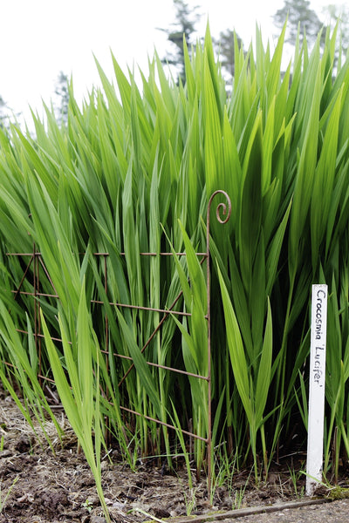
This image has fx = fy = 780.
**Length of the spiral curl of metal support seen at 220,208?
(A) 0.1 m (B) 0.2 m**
(A) 0.1 m

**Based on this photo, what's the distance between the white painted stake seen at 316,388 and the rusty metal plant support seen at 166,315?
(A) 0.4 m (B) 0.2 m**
(A) 0.4 m

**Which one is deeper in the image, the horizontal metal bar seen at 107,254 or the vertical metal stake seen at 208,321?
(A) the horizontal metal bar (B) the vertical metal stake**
(A) the horizontal metal bar

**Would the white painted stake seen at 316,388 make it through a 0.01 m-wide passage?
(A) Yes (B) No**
(B) No

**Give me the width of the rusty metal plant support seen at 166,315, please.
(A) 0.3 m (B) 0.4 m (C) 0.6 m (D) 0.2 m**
(C) 0.6 m

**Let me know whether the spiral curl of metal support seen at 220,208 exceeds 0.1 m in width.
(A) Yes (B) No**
(B) No

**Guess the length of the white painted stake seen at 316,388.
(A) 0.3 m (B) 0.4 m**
(B) 0.4 m

